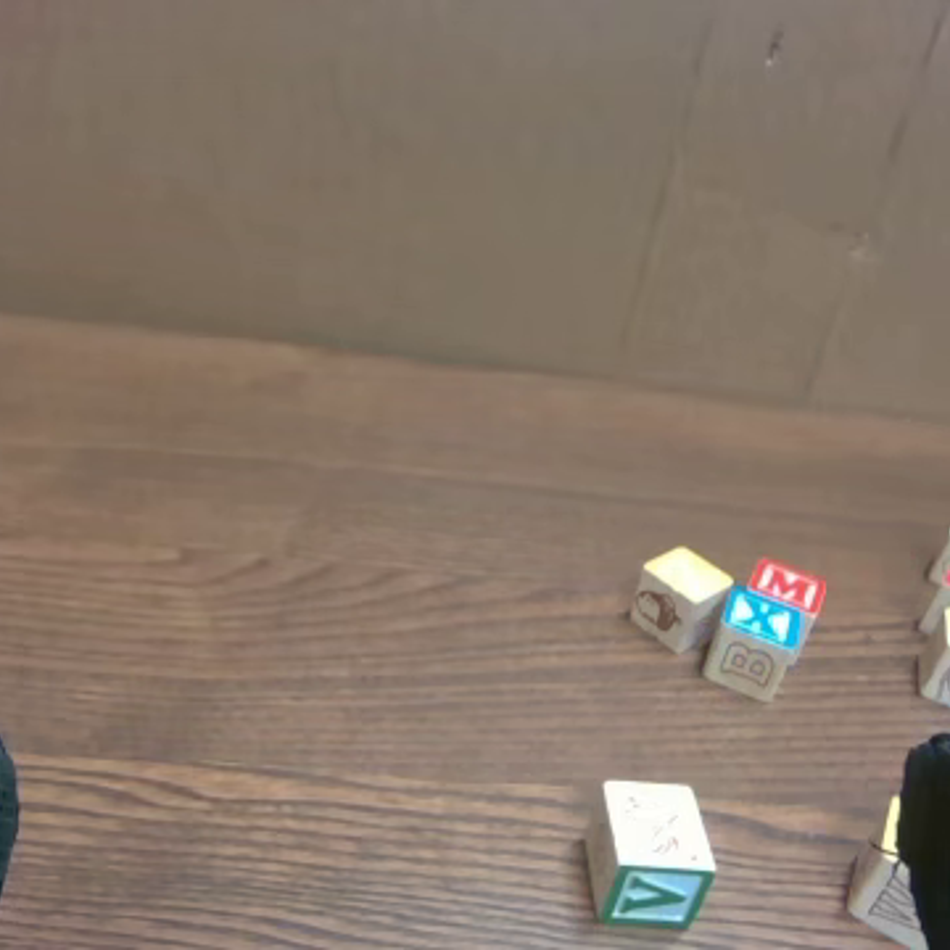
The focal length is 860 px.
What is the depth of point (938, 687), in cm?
36.7
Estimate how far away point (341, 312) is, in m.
0.610
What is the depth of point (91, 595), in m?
0.355
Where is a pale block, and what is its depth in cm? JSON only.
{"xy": [684, 581], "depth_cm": 36.8}
